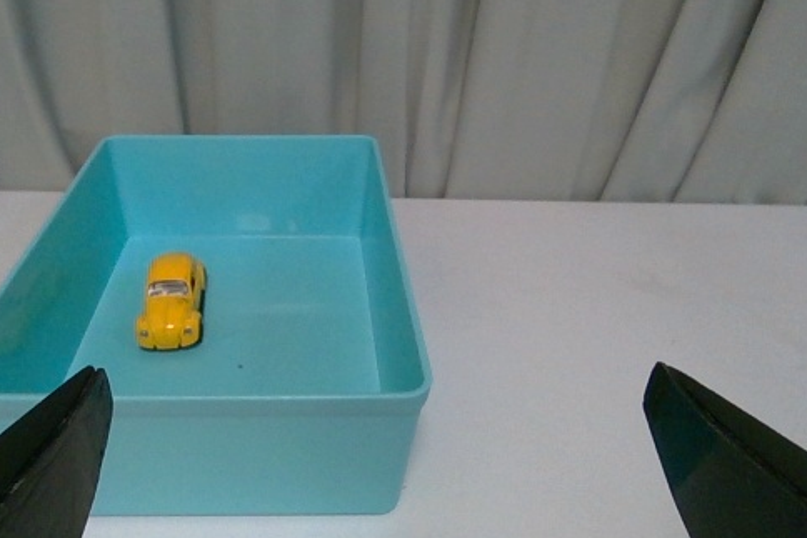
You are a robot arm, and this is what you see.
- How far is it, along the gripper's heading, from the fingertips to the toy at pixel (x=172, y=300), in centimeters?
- I'd say 31.0 centimeters.
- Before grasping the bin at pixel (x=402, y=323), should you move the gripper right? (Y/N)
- Y
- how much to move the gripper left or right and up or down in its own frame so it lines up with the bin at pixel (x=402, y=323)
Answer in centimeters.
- Move the gripper 4.3 centimeters right and 15.5 centimeters down.
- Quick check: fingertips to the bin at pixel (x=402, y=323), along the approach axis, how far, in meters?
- Roughly 0.212 meters ahead of the tips.
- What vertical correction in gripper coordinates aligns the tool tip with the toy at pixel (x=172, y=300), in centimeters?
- Move 21.0 centimeters down.
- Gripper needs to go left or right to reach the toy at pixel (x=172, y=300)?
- Looks like left.
